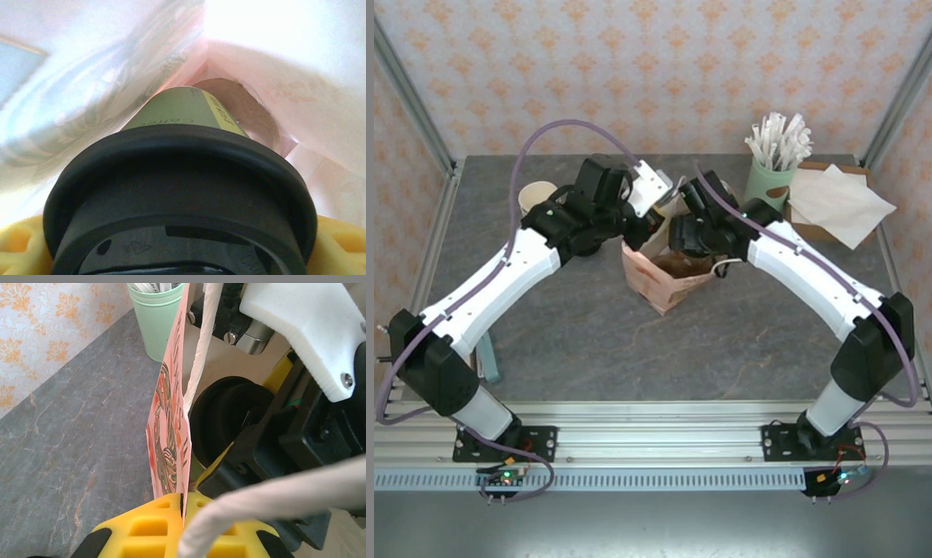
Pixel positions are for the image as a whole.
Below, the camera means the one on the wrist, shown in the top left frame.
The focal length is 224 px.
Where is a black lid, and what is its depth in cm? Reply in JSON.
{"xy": [178, 183], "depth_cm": 5.3}
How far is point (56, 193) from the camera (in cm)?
6.1
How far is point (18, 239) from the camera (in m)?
0.07
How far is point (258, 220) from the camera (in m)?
0.05
